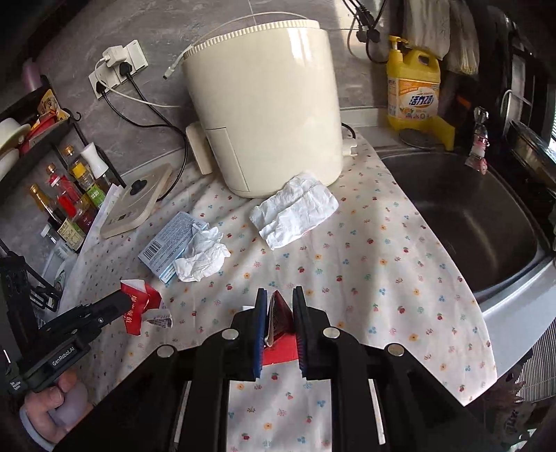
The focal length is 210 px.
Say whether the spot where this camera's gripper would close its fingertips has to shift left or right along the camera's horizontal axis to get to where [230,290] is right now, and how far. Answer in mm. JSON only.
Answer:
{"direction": "left", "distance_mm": 58}

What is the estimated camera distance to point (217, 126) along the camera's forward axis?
244mm

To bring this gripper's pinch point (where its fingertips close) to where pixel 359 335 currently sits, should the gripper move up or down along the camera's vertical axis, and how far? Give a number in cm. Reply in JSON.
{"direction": "down", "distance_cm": 5.5}

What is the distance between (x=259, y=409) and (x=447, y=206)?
0.571 metres

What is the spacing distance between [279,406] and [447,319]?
0.188 m

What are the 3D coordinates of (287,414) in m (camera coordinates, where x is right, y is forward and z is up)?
(0.009, 0.147, -0.162)

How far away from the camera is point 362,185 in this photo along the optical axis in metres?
0.300

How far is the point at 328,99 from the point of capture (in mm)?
224

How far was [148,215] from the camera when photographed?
1.258ft

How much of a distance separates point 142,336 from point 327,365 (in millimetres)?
272

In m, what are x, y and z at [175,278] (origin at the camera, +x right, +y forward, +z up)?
(-0.148, 0.280, -0.058)

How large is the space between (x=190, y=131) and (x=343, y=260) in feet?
1.085

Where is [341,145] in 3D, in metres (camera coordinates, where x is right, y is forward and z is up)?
(0.098, 0.297, 0.144)

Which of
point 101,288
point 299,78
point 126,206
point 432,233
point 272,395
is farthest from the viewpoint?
point 126,206

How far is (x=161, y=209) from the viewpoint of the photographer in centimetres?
39.3

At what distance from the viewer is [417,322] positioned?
6.56 inches

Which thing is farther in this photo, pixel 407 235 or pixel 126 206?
pixel 126 206

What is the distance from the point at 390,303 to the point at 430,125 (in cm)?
47.0

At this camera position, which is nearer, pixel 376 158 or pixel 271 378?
pixel 271 378

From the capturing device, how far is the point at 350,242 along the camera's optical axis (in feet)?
0.822

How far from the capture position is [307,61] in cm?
17.6

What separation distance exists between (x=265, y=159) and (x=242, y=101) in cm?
8.7

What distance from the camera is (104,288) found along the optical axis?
300 mm

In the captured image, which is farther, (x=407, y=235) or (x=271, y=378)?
(x=407, y=235)

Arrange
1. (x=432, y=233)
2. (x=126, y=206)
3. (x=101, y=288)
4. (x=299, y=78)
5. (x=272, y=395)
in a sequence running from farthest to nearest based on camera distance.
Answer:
(x=126, y=206), (x=101, y=288), (x=432, y=233), (x=299, y=78), (x=272, y=395)

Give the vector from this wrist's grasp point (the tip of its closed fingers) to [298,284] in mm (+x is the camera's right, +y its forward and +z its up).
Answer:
(22, 107, -16)

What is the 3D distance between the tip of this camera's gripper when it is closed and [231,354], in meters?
0.065
